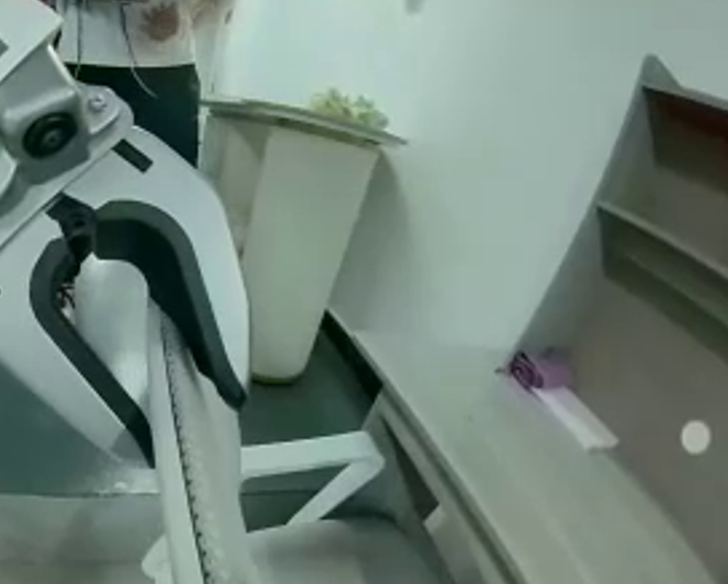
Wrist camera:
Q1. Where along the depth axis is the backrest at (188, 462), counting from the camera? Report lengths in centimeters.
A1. It's 10.7 centimeters away.

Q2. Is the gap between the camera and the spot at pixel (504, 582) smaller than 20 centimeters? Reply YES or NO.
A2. NO

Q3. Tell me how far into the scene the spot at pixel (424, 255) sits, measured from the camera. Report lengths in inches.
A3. 49.4 inches or so.

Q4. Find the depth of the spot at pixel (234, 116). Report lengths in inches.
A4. 56.9 inches.

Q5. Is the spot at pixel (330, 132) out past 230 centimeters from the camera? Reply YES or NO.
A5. NO

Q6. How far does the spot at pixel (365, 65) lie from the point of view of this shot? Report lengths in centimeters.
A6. Roughly 163.5 centimeters from the viewpoint.

